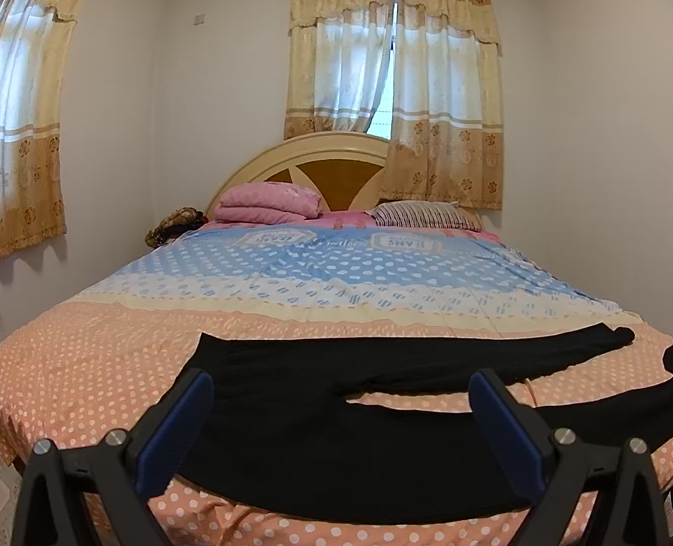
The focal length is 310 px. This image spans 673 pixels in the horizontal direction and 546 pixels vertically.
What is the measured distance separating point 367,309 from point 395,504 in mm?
450

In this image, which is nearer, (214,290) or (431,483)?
(431,483)

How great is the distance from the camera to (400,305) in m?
0.693

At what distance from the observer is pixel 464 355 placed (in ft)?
1.556

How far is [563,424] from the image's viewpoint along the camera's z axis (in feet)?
0.921

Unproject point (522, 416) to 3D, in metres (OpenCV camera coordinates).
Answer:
(0.058, 0.044, 0.076)

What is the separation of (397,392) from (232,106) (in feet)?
7.266

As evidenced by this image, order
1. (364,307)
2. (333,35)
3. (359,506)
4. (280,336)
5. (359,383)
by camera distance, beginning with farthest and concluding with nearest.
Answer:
(333,35) > (364,307) > (280,336) > (359,383) > (359,506)

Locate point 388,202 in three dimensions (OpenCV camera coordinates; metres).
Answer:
(0.336, -0.460, 1.981)

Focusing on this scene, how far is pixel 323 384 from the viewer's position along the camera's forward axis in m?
0.394

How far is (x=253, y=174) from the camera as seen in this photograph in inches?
79.15

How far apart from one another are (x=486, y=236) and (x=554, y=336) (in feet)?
3.828

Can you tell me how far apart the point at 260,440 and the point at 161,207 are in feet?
7.763

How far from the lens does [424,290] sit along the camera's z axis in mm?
781

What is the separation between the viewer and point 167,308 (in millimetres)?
644

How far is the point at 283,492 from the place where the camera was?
0.252 meters

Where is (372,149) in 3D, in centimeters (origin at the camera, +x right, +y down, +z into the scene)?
(23.5, -81.4, 191.9)

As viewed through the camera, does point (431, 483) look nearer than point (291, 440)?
Yes

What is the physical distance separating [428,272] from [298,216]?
3.025ft

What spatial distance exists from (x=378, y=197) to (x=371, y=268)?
3.879ft

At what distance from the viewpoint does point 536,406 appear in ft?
1.122

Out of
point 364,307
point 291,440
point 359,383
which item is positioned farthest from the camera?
point 364,307

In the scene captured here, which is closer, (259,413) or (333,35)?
(259,413)
